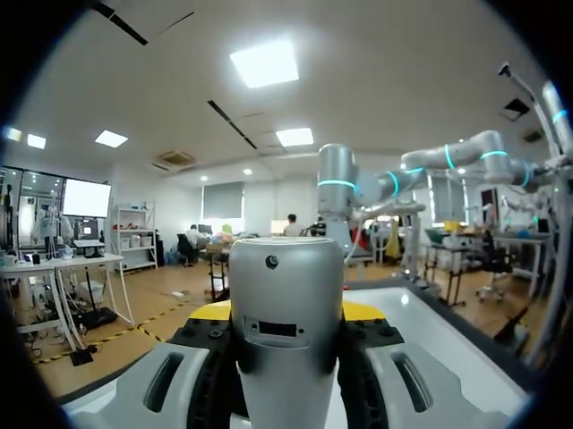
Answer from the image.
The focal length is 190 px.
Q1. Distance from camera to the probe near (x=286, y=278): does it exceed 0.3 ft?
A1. no

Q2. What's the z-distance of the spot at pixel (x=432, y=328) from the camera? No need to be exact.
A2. 1 ft

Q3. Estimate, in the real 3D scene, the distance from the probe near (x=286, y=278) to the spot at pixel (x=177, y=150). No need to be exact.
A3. 14 ft

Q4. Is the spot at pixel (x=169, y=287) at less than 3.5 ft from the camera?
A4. no

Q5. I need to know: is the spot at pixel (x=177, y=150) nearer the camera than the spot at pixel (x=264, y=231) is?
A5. yes

